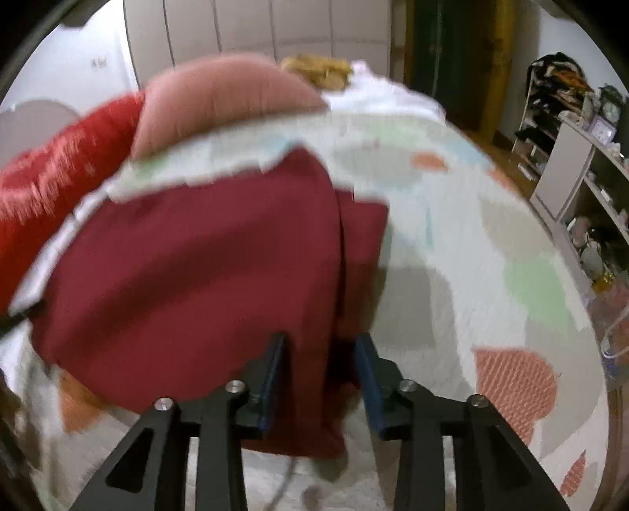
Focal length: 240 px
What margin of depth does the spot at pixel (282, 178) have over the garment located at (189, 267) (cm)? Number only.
5.6
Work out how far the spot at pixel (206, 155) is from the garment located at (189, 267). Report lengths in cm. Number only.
27.0
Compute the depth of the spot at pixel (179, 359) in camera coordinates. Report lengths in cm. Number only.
12.9
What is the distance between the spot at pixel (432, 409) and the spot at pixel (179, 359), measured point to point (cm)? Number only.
13.9
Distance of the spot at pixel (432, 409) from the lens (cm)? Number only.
6.3
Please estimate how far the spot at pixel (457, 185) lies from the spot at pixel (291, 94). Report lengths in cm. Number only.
36.5
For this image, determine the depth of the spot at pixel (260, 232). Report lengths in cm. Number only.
17.4
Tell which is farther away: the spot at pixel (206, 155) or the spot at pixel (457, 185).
spot at pixel (206, 155)
